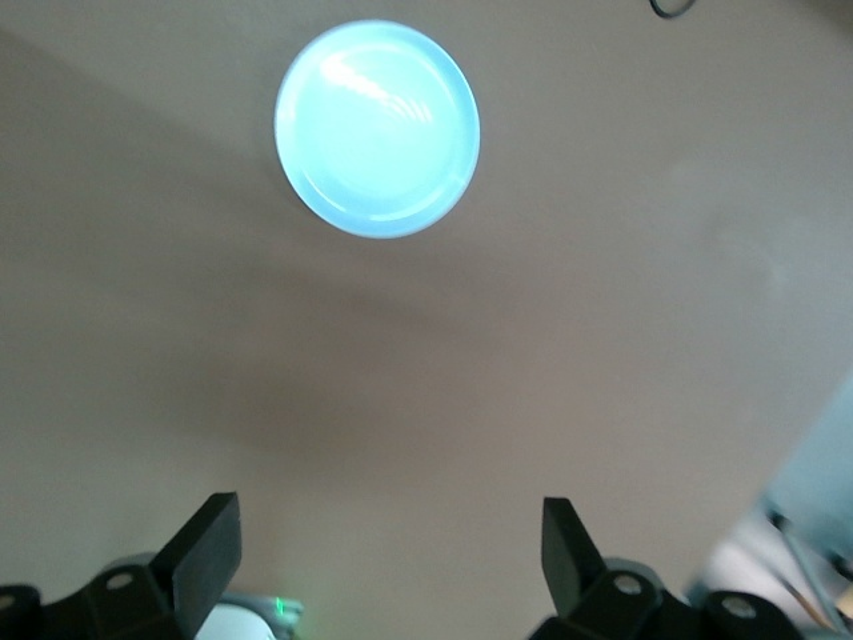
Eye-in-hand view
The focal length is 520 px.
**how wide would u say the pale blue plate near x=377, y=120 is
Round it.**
Close to 19 centimeters.

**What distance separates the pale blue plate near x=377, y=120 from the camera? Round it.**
48 centimeters or so.

